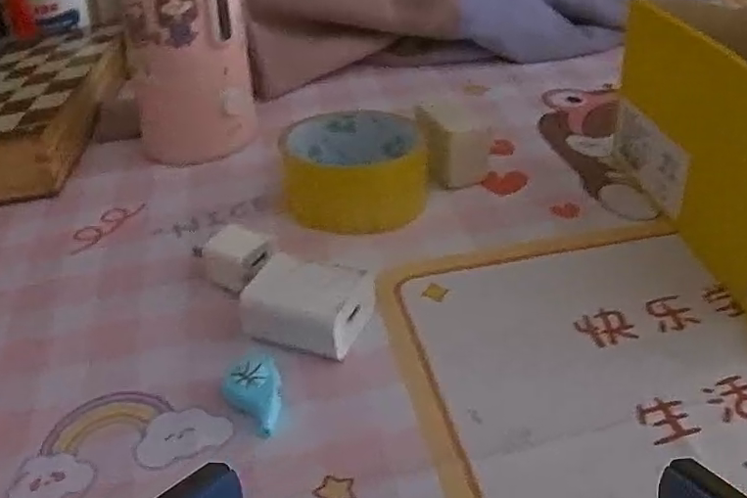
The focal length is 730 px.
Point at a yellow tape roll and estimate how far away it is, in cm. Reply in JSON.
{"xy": [354, 168], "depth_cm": 39.3}
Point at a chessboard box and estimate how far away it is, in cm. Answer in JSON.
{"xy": [7, 138], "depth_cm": 42.3}
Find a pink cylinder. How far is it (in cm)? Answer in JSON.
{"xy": [181, 1], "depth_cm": 41.6}
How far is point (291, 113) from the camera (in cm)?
54.9
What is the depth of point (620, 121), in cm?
47.0
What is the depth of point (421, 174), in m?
0.420
